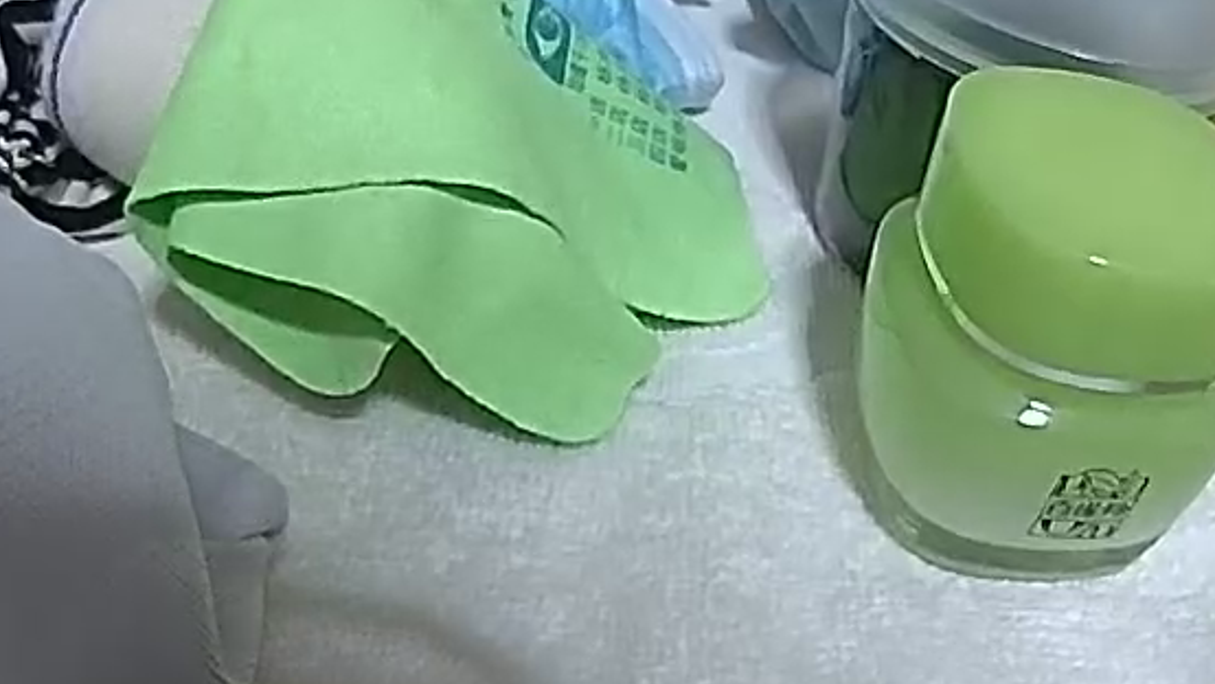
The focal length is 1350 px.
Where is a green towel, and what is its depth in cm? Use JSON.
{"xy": [395, 152], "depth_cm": 18.2}
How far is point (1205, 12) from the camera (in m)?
0.201
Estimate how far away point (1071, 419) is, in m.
0.162
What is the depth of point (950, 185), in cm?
16.2
